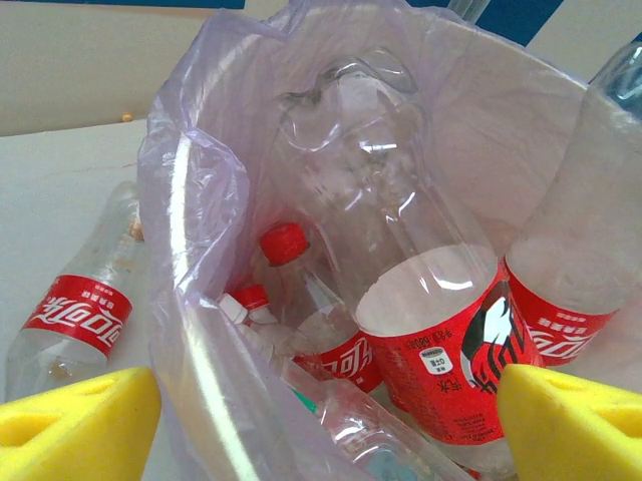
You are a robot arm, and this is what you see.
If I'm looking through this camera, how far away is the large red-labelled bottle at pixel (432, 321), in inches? 6.3
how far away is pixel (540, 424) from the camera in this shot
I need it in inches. 3.0
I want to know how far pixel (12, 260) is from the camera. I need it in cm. 34.5
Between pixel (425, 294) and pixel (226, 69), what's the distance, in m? 0.113
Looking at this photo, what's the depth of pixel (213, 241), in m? 0.087
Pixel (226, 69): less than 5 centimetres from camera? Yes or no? No.
